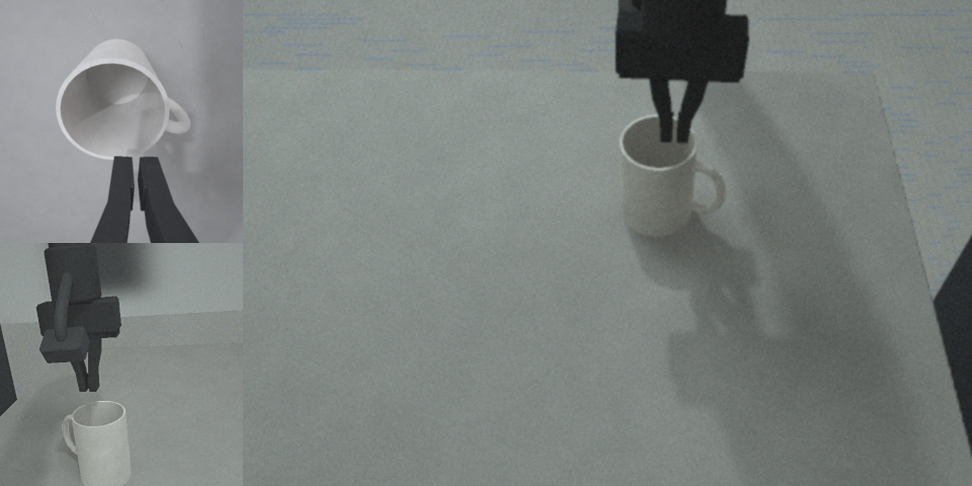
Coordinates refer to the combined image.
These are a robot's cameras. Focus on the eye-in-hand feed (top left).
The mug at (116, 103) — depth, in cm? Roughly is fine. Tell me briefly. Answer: The mug at (116, 103) sits 23 cm from the camera.
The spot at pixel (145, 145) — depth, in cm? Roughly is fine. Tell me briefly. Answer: The spot at pixel (145, 145) sits 14 cm from the camera.
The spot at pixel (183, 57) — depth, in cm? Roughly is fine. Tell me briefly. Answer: The spot at pixel (183, 57) sits 21 cm from the camera.
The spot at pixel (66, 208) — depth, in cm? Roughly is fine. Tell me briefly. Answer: The spot at pixel (66, 208) sits 35 cm from the camera.
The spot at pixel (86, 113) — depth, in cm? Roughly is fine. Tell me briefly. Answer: The spot at pixel (86, 113) sits 18 cm from the camera.
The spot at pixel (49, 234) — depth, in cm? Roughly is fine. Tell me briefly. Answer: The spot at pixel (49, 234) sits 40 cm from the camera.
